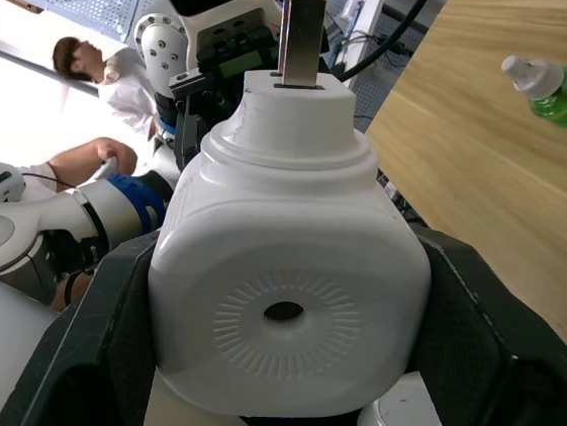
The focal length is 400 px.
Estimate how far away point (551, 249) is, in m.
0.324
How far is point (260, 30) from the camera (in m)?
0.185
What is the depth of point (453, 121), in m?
0.502
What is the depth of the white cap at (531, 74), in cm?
31.6
